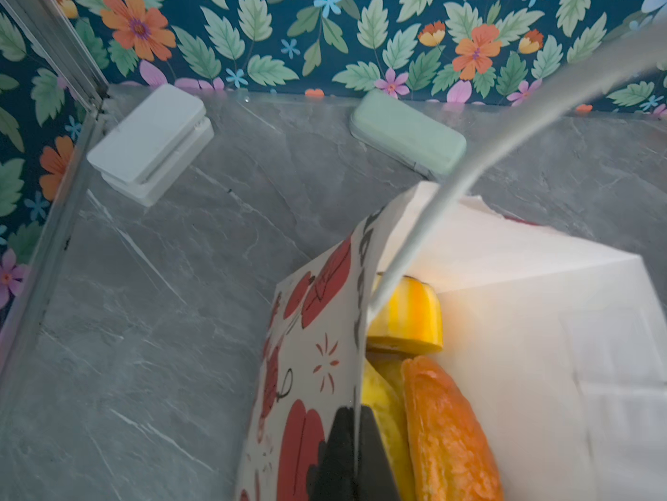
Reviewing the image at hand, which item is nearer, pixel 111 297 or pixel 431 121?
pixel 111 297

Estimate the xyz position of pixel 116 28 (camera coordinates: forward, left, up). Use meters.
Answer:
(0.457, 0.296, 0.287)

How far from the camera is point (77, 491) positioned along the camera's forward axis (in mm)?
316

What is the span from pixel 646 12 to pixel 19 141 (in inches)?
34.41

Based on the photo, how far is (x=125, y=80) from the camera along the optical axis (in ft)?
1.728

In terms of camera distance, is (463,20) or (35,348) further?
(463,20)

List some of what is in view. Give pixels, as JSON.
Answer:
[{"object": "orange roll", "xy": [448, 437]}]

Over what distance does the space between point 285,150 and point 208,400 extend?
31.5cm

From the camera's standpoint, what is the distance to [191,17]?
442 millimetres

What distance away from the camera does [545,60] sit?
1.585 ft

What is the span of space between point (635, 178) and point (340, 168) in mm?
490

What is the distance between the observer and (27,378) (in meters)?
0.350

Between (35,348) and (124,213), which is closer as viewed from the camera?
(35,348)

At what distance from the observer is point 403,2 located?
1.378ft

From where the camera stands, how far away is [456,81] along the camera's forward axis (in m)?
0.516

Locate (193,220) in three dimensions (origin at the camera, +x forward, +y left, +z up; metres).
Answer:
(0.424, 0.178, 0.037)

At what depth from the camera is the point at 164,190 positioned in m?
0.437

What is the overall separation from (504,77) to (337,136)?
11.95 inches
